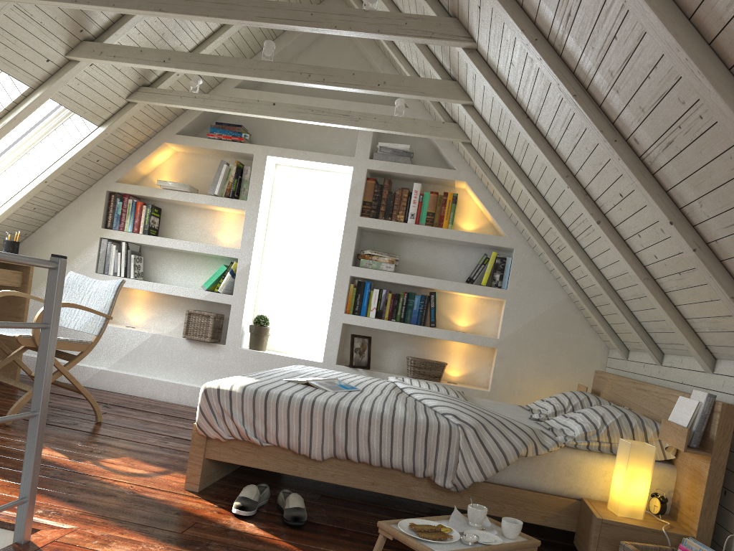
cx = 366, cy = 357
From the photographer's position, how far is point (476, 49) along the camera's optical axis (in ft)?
7.95

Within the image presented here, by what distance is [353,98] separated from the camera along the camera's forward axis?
173 inches

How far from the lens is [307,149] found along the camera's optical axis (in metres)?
4.44

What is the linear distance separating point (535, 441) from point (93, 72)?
3.09 m

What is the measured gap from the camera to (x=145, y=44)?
3537 millimetres

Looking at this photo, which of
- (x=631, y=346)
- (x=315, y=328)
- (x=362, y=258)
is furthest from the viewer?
(x=315, y=328)

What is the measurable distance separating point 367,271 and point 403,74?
1.26 meters

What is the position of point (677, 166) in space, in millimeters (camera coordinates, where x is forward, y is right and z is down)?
(1628, 801, -492)

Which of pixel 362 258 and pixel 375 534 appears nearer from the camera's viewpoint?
pixel 375 534

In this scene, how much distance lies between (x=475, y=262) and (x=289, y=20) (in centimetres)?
222

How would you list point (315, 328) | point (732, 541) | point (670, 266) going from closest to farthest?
point (732, 541)
point (670, 266)
point (315, 328)

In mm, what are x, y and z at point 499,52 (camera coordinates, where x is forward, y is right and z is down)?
(2228, 467, -1076)

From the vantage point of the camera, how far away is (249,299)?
14.5 feet

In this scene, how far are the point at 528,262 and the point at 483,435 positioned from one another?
6.85ft

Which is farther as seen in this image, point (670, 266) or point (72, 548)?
point (670, 266)

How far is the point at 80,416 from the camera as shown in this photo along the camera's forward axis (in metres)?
3.50

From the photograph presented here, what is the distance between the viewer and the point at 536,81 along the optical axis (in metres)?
2.10

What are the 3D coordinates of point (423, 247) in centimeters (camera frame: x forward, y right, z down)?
(435, 39, -76)

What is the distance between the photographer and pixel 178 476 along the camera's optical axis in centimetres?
268

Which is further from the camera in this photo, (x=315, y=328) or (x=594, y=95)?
(x=315, y=328)

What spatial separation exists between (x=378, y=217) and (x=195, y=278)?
1.43 meters

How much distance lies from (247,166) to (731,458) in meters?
3.44

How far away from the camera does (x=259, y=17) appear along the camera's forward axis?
2.49 m
